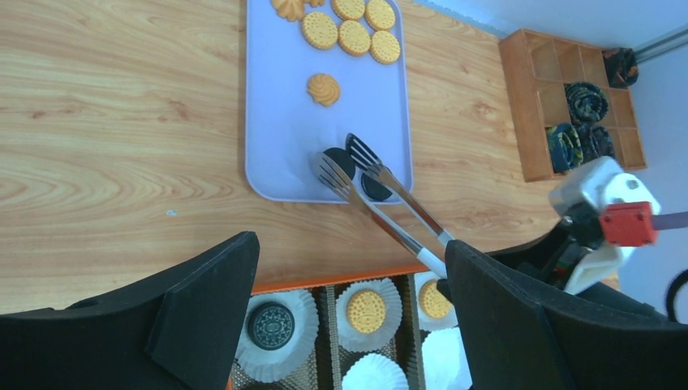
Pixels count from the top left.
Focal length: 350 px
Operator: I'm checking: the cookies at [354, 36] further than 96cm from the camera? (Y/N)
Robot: N
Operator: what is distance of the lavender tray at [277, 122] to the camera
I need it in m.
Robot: Around 0.403m
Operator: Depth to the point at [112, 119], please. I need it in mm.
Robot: Around 328mm
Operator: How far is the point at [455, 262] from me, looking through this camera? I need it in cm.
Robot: Around 13.3cm
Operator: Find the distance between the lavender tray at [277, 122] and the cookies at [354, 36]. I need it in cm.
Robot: Around 16.6cm
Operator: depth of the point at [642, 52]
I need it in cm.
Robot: Around 72.9cm
